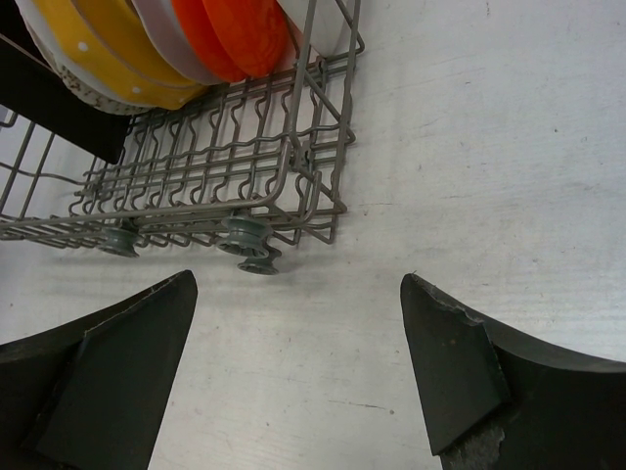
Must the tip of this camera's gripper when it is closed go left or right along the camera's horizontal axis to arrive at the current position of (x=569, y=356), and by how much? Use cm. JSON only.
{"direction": "right", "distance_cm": 5.6}

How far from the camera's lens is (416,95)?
28.4 cm

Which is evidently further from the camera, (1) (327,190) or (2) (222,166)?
(2) (222,166)

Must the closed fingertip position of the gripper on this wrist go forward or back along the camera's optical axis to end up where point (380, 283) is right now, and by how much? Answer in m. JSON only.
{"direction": "forward", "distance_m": 0.105}

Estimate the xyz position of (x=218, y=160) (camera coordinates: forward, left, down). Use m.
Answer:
(0.369, 0.091, -0.078)

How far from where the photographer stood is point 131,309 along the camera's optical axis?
3.98 inches

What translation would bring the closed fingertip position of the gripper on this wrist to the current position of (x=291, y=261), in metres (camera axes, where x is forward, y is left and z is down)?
(0.145, 0.010, 0.000)

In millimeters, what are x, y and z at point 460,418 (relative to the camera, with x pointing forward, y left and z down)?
(92, -36, 43)

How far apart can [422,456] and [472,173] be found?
6.79 inches

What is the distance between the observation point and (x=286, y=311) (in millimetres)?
285

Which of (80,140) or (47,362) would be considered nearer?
(47,362)

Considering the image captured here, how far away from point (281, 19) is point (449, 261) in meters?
0.25

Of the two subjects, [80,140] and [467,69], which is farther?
[80,140]

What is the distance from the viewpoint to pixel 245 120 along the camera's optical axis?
1.202ft

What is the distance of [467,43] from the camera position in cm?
27.6

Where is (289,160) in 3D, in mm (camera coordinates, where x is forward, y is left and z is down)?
(205, 13, -43)

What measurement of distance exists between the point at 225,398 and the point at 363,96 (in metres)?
0.26

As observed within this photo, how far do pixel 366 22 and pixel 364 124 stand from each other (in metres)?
0.10

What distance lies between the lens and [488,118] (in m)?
0.25

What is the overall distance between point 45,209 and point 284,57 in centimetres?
40.2

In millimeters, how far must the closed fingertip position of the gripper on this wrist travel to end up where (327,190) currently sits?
112

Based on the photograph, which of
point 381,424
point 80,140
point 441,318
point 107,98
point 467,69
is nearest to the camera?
point 441,318

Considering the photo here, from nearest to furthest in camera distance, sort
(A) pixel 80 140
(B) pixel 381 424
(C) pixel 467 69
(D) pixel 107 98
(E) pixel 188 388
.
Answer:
(B) pixel 381 424, (C) pixel 467 69, (E) pixel 188 388, (D) pixel 107 98, (A) pixel 80 140

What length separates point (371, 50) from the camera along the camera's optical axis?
0.32 meters

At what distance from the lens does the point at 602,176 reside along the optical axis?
20.9 centimetres

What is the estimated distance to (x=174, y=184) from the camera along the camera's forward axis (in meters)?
0.39

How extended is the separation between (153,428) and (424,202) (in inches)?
8.09
